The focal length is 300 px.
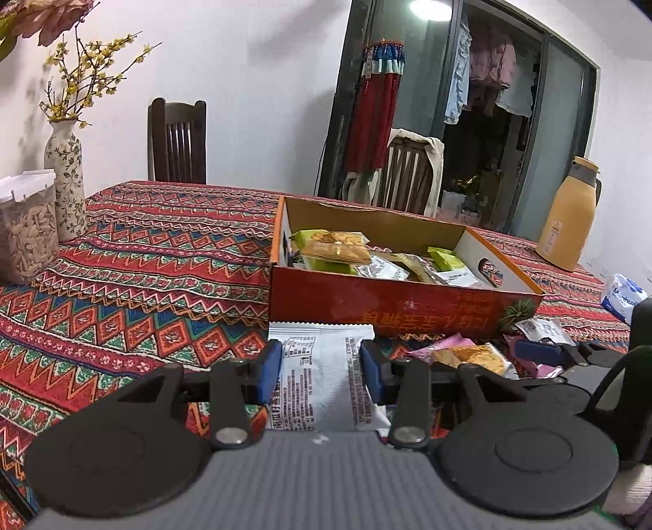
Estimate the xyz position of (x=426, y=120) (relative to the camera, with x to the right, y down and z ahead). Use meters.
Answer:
(0.742, -1.074, 1.889)

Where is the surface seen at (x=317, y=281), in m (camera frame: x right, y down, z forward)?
(-0.004, 0.008, 0.258)

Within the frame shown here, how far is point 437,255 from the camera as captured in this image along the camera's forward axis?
0.473 meters

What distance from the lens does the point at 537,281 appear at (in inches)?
20.38

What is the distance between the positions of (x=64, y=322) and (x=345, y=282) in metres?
0.285

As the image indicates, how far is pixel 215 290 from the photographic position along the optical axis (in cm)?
32.6

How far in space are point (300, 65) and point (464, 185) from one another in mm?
2872

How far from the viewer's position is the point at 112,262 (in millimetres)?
331

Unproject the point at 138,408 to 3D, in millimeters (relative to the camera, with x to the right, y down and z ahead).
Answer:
(-46, 35, 61)

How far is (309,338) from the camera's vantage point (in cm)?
14.9

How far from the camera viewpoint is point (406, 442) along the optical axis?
57 mm

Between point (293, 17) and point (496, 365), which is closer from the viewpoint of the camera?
point (496, 365)

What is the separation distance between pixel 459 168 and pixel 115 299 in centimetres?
401.6

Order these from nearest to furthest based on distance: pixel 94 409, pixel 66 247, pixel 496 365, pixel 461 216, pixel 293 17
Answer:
pixel 94 409
pixel 496 365
pixel 66 247
pixel 293 17
pixel 461 216

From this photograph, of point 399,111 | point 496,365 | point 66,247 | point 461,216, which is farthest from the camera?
point 461,216

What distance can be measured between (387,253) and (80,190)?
0.512 metres

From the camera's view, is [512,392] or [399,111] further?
[399,111]

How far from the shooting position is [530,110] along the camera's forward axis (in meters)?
2.232

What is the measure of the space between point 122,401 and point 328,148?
1917 mm

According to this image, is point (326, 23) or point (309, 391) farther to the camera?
point (326, 23)

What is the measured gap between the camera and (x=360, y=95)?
141.5 centimetres

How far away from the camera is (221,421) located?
0.064 m

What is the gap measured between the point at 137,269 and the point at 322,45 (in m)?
1.878
